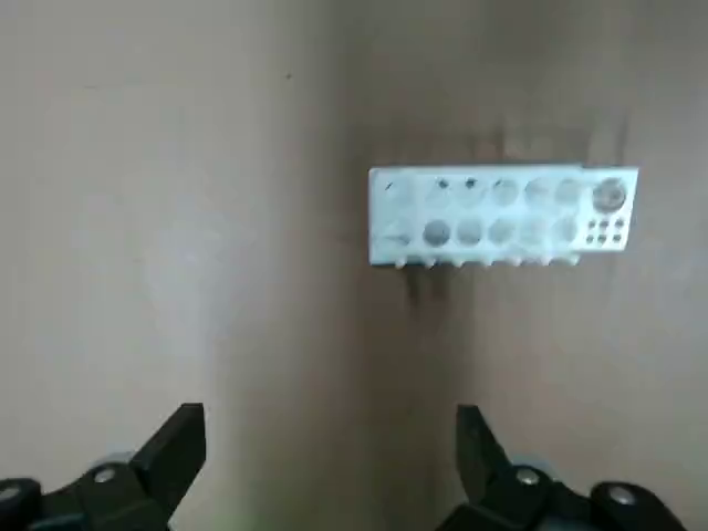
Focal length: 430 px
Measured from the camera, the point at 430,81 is 0.423 meters away.
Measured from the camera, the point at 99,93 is 0.410 meters away.
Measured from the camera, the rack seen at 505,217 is 0.366 meters away.
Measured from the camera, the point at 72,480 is 0.526 meters away.
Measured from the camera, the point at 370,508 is 0.560 meters away.
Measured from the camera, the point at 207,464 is 0.529 meters away.
